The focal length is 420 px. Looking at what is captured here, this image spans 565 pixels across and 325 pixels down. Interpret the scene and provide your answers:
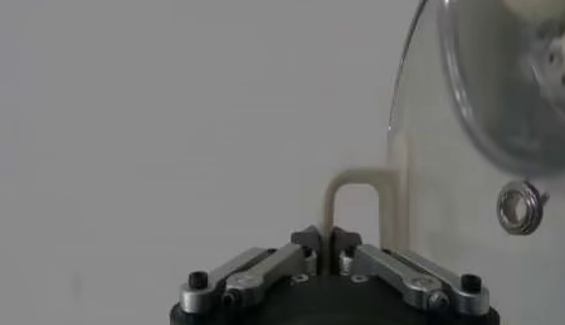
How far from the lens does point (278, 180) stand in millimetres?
526

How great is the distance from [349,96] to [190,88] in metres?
0.203

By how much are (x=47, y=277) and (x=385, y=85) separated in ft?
1.650

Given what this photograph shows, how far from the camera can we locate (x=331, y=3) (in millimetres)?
519

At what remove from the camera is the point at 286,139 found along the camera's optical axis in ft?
1.706

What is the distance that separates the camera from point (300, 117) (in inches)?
20.38

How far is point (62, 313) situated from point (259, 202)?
0.294 meters

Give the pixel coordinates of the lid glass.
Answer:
[486, 119]

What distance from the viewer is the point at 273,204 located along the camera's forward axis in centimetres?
52.9

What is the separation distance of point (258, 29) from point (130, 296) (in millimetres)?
378

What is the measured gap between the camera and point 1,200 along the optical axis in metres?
0.556

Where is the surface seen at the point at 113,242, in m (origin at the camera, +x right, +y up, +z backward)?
(-0.216, -0.102, -0.548)

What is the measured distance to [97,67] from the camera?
1.773 ft

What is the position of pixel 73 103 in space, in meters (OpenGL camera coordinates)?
(-0.271, 0.076, -0.544)

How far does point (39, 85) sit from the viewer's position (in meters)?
0.545
